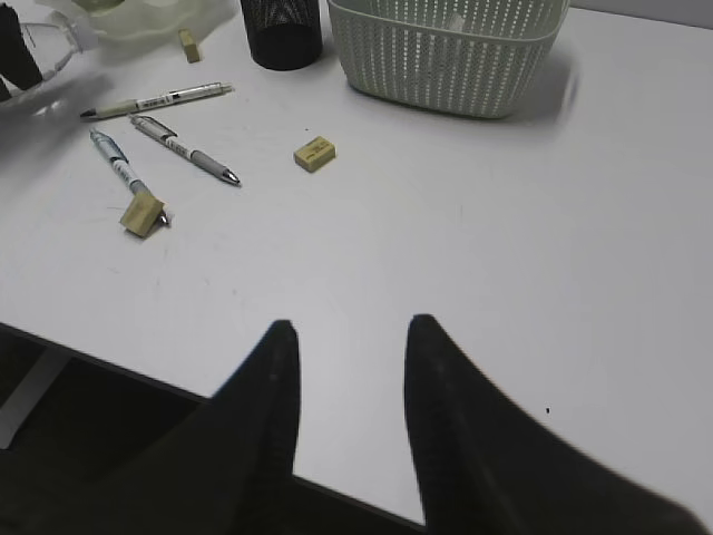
sensor-to-basket at (446,51) distance: 45.3 cm
distance camera to point (38,161): 49.0 cm
the pen holder at (283,28) or point (266,514) farther away: the pen holder at (283,28)
